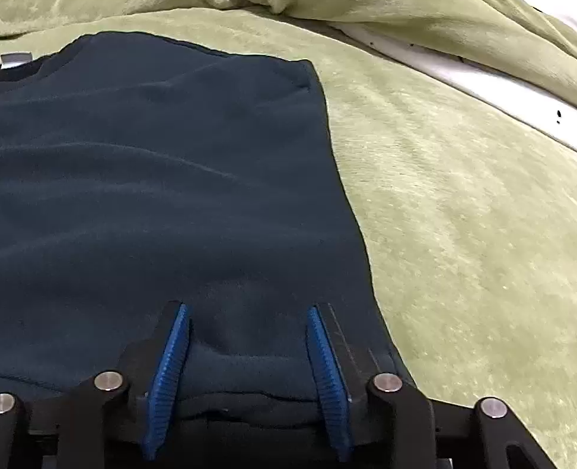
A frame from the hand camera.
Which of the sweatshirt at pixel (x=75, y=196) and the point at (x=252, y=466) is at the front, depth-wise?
point at (x=252, y=466)
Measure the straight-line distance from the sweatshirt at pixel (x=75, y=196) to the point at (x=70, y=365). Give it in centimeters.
8
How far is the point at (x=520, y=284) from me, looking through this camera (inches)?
7
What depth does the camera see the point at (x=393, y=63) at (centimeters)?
33
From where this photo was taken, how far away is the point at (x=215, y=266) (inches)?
5
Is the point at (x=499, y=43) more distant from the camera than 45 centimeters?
no
